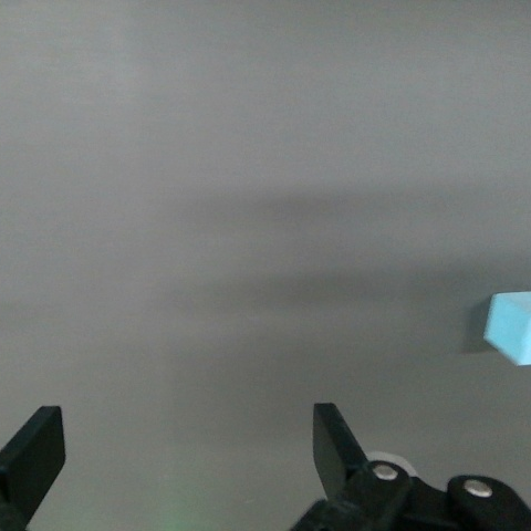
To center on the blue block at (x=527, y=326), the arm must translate right.
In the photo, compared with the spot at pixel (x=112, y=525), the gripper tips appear higher.
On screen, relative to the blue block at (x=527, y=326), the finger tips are lower.
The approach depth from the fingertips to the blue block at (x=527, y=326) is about 0.27m.
